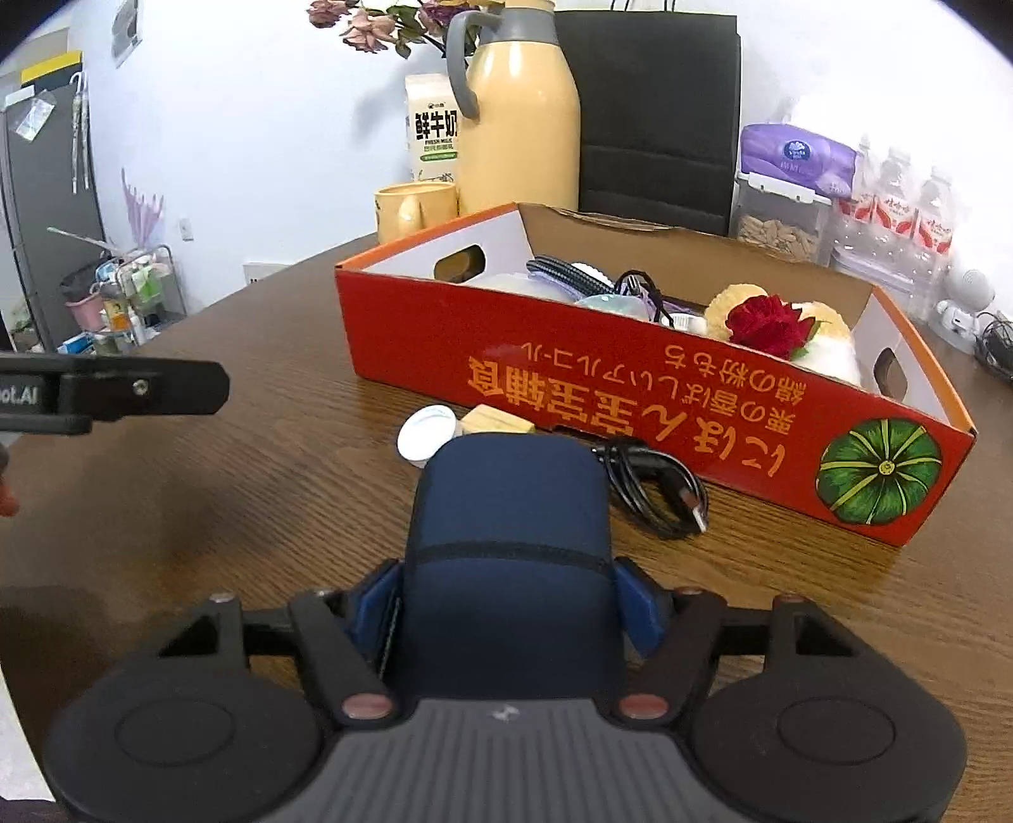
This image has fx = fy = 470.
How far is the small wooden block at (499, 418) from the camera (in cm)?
22.0
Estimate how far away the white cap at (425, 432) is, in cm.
21.4
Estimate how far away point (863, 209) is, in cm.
40.0
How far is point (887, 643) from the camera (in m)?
0.132
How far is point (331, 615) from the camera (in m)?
0.082
